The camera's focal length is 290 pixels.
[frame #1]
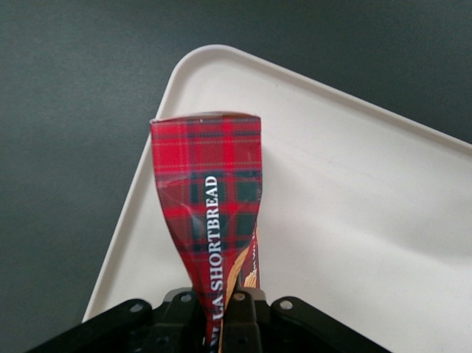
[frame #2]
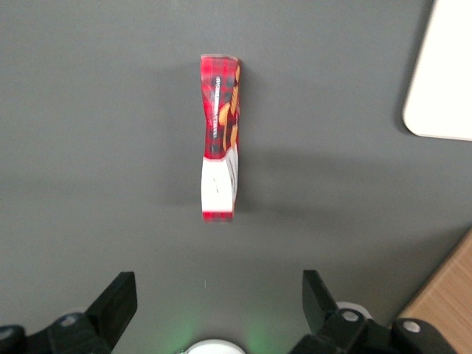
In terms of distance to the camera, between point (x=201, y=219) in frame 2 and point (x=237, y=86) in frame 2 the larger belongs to point (x=201, y=219) in frame 2.
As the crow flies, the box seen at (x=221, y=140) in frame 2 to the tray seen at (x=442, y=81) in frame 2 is 34.0 cm.
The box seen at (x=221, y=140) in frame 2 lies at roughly 36.3 cm from the camera.
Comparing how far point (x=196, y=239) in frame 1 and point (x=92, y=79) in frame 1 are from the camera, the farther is point (x=92, y=79) in frame 1.
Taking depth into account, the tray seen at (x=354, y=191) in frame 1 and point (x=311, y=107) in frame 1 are 7.1 cm apart.
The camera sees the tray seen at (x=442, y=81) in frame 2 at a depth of 41.8 cm.
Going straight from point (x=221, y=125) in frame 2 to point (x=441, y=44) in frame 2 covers 33.3 cm.
